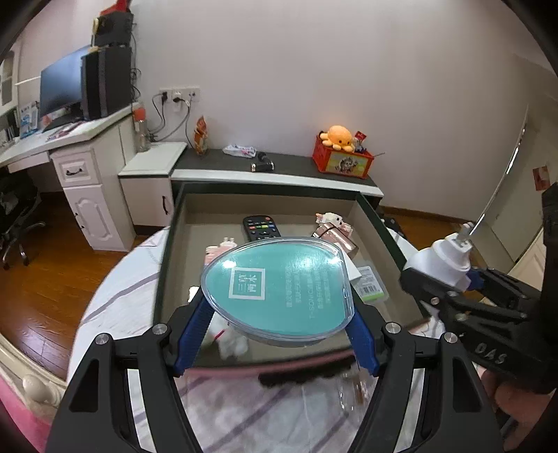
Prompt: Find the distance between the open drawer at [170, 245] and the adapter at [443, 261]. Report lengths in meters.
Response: 0.246

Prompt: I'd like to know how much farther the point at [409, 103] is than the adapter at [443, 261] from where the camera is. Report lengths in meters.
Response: 0.989

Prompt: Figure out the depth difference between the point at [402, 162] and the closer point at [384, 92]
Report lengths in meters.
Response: 0.381

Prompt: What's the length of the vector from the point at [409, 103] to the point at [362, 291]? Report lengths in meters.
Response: 1.559

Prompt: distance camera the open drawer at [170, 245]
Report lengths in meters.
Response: 0.213

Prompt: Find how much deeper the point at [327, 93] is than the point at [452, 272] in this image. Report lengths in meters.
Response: 0.974

